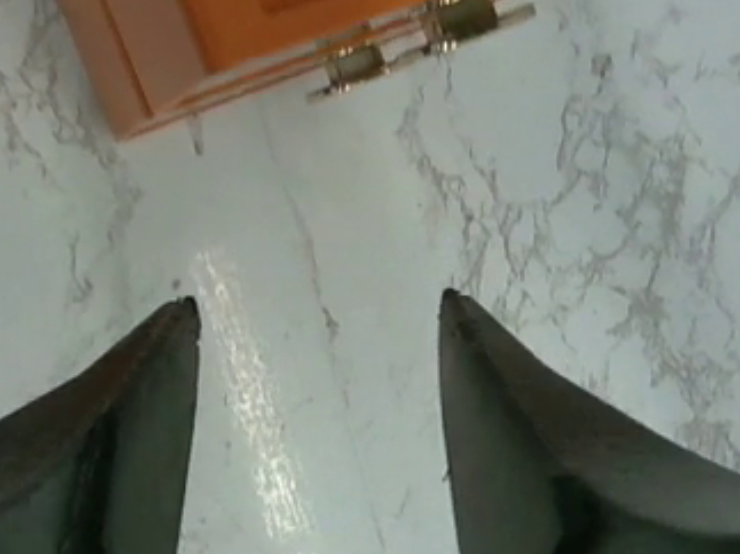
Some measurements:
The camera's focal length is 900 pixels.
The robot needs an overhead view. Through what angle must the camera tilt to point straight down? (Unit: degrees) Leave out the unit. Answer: 24
